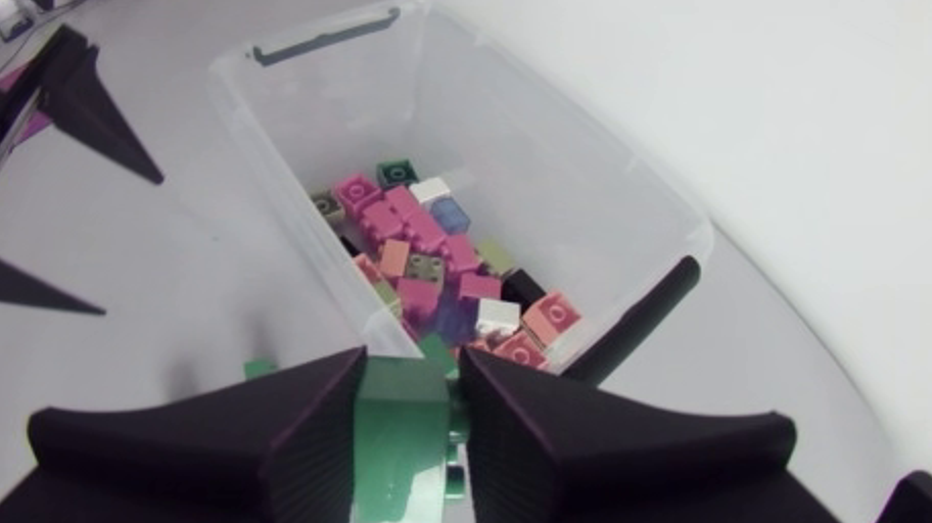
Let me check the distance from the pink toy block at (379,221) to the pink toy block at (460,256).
7.3 centimeters
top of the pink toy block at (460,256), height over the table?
3.5 centimeters
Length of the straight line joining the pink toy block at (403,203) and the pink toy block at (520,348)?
15.5 centimeters
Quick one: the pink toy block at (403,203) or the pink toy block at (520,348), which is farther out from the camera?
The pink toy block at (403,203)
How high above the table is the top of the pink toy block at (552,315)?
5.0 centimeters
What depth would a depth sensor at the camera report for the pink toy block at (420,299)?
34.3 centimeters
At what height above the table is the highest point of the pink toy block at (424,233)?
3.5 centimeters
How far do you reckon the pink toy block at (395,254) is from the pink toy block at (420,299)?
4.4 centimeters
